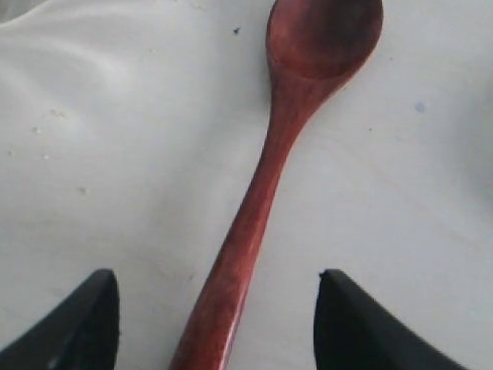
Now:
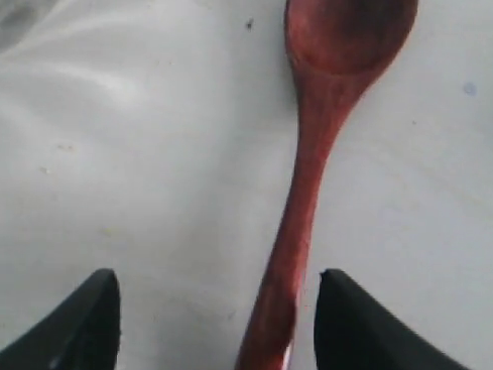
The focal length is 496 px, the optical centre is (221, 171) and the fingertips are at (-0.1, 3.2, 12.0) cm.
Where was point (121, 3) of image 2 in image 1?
out of view
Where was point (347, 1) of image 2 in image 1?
[322, 16]
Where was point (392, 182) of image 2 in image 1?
[346, 176]
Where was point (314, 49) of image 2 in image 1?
[290, 54]
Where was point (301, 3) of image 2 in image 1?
[283, 15]
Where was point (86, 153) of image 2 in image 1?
[76, 121]
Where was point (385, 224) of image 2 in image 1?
[336, 210]
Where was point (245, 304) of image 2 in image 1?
[203, 270]
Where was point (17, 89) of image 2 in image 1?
[18, 56]
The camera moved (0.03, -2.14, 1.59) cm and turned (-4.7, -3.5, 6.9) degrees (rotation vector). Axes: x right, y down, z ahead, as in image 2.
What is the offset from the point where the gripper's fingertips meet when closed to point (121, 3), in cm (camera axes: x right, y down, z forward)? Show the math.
In image 1: out of view, so can't triangulate
Estimated depth ≈ 18.5 cm
Right of the camera = (x − centre x) × depth ÷ focal length = (121 − 221) × 18.5 ÷ 496 = -3.7 cm
Down from the camera = (y − centre y) × depth ÷ focal length = (3 − 171) × 18.5 ÷ 496 = -6.3 cm
Offset = (right, down, depth) − fingertips = (-3.7, -6.3, 18.5) − (-0.1, 3.2, 12.0) = (-3.6, -9.5, 6.5) cm
If I closed now, would that point be between the fingertips? no
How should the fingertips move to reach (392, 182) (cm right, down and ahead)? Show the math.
In image 1: (346, 176)
Lens distortion: small
Corrected for the turn = (346, 176) rotated by (4.7, 3.5, -6.9) degrees = (376, 118)
Parallax in y = 118 − 182 = -64 px
Pixels from centre = 118 − 171 = -53 px
Depth = (focal length × move down − pixels from centre × move ahead) ÷ parallax = (496 × (-2.14) − (-53) × 1.59) ÷ (-64) = (-1061.44 − (-84.27)) ÷ (-64) = -977.17 ÷ (-64) = 15.3 cm
Right of the camera = (x − centre x) × depth ÷ focal length = (392 − 221) × 15.3 ÷ 496 = 5.3 cm
Down from the camera = (y − centre y) × depth ÷ focal length = (182 − 171) × 15.3 ÷ 496 = 0.3 cm
Offset = (right, down, depth) − fingertips = (5.3, 0.3, 15.3) − (-0.1, 3.2, 12.0) = (5.4, -2.9, 3.3) cm
If I closed now, would that point be between the fingertips? no
